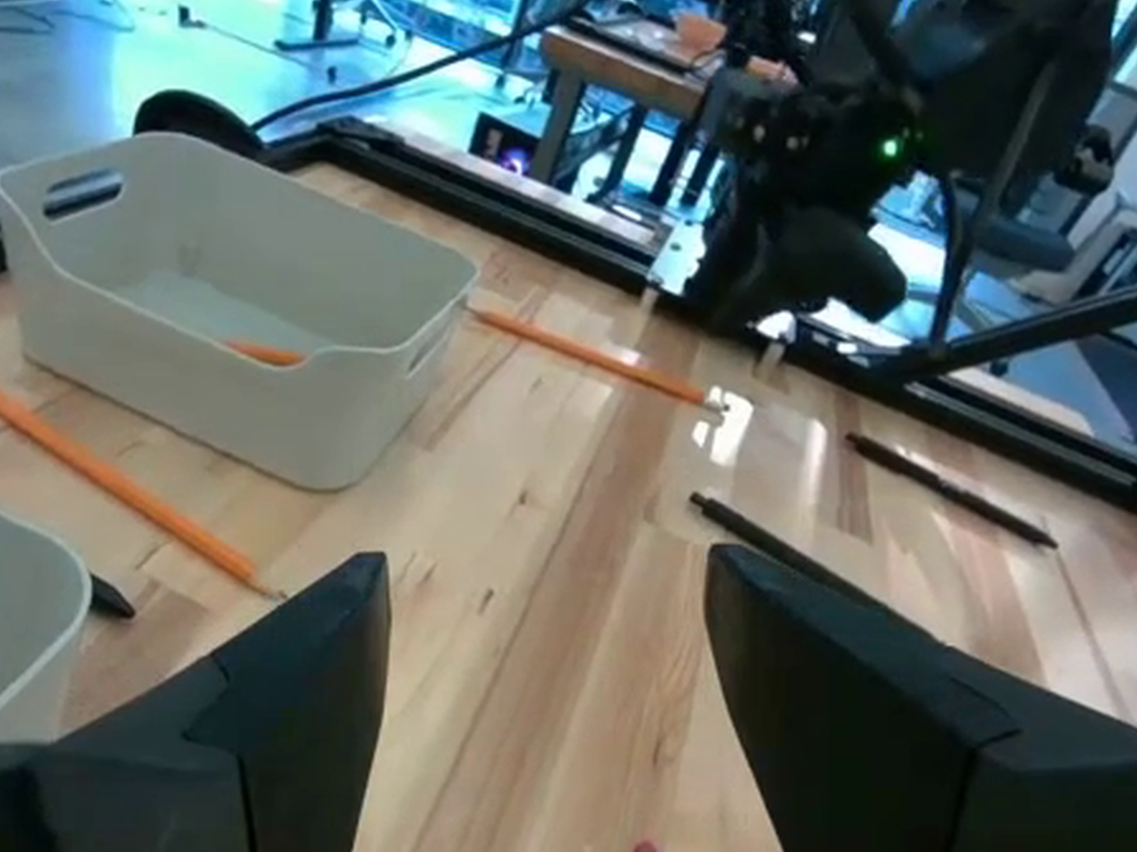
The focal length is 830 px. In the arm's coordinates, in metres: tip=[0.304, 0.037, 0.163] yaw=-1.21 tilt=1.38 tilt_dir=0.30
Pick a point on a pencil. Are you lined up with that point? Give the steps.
Pencil: at (105, 474)
Where the gripper would land if lowered straight down: below the picture
Offset right in the picture ≈ -0.115 m
Offset up in the picture ≈ 0.193 m
Picture right, in the arm's axes = (cos(yaw), sin(yaw)) = (cos(-1.21), sin(-1.21)) = (0.353, -0.936)
Picture up, in the arm's axes = (-sin(yaw), cos(yaw)) = (0.936, 0.353)
Move = offset right * picture right + offset up * picture up = -0.115 * (0.353, -0.936) + 0.193 * (0.936, 0.353) = (0.140, 0.176) m
New position = tip + move = (0.304, 0.037) + (0.140, 0.176) = (0.444, 0.213) m
Distance to move = sqrt(0.140^2 + 0.176^2) = 0.225 m
Lined up (within 0.02 m)? 0.225 >= 0.02, so no
